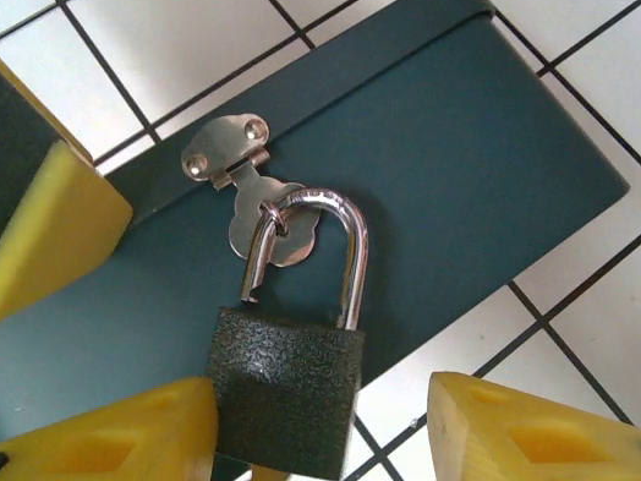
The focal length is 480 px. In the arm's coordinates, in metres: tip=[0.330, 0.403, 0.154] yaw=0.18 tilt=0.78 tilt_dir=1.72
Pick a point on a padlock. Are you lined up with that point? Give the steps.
Padlock: pixel (286, 382)
Going straight down, the gripper lands at: (319, 400)
Offset right in the image ≈ -0.007 m
Offset up in the image ≈ 0.003 m
Image right, in the arm's axes = (cos(yaw), sin(yaw)) = (cos(0.18), sin(0.18)) = (0.984, 0.179)
Image up, in the arm's axes = (-sin(yaw), cos(yaw)) = (-0.179, 0.984)
Move = offset right × image right + offset up × image up = -0.007 × (0.984, 0.179) + 0.003 × (-0.179, 0.984) = (-0.007, 0.002) m
Goal = tip + move = (0.330, 0.403) + (-0.007, 0.002) = (0.323, 0.405) m
Distance to move = √((-0.007)² + 0.002²) = 0.007 m
Lined up (within 0.02 m)? 0.007 < 0.02, so yes
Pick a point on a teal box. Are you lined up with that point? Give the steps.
Teal box: pixel (445, 156)
Going straight down, the gripper lands at: (319, 400)
Offset right in the image ≈ 0.031 m
Offset up in the image ≈ 0.054 m
Image right, in the arm's axes = (cos(yaw), sin(yaw)) = (cos(0.18), sin(0.18)) = (0.984, 0.179)
Image up, in the arm's axes = (-sin(yaw), cos(yaw)) = (-0.179, 0.984)
Move = offset right × image right + offset up × image up = 0.031 × (0.984, 0.179) + 0.054 × (-0.179, 0.984) = (0.021, 0.059) m
Goal = tip + move = (0.330, 0.403) + (0.021, 0.059) = (0.351, 0.462) m
Distance to move = √(0.021² + 0.059²) = 0.063 m
Lined up (within 0.02 m)? 0.063 ≥ 0.02, so no
